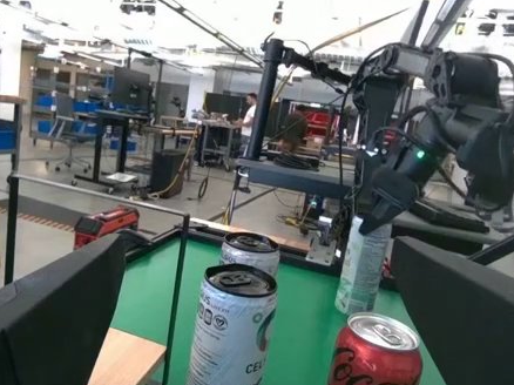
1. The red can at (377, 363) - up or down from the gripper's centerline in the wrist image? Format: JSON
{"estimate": "down"}
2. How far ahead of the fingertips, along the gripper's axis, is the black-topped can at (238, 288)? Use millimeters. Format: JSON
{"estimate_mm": 128}
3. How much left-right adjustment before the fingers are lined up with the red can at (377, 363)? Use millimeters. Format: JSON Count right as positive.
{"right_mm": 101}
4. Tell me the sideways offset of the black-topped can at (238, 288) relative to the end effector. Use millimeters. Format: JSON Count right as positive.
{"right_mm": -1}
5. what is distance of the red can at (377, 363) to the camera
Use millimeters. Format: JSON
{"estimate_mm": 276}
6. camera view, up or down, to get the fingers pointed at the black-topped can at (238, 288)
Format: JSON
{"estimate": "down"}
